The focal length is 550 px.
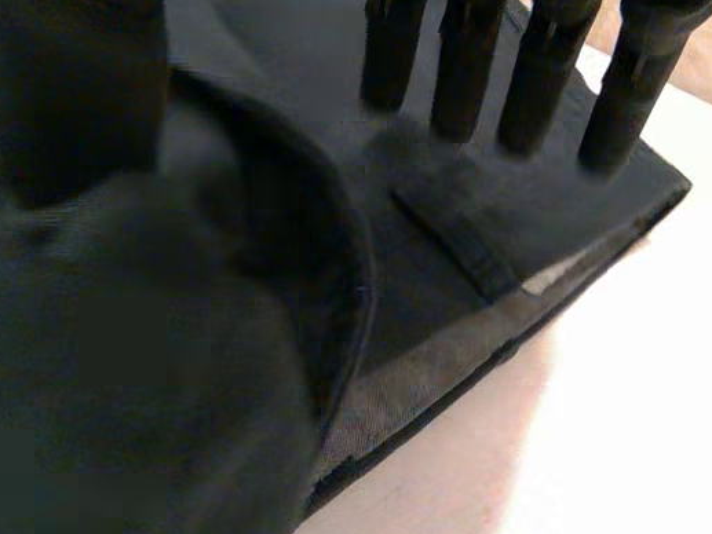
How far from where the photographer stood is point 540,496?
24.8 centimetres

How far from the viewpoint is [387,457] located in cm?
24.9

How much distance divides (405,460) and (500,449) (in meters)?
0.048

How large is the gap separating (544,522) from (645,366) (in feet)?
0.377

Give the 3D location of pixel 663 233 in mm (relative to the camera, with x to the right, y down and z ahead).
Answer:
(217, -24, 371)

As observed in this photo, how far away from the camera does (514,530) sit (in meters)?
0.237

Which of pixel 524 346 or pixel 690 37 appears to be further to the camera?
pixel 690 37

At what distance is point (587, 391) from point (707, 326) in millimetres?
106

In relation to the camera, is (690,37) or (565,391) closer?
(565,391)

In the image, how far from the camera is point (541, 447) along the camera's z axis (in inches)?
10.34

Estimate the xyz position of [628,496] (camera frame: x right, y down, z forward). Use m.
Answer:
(0.132, 0.111, 0.254)

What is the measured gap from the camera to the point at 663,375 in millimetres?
299

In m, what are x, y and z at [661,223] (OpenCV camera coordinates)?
(0.219, -0.031, 0.376)

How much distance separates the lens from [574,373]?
29.1cm

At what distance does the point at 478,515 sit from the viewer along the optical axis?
23.9cm

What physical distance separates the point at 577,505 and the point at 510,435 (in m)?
0.043

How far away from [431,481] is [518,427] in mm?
55

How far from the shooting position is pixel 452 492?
0.799 ft

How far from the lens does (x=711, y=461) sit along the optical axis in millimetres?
271

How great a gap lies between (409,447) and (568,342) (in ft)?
0.379
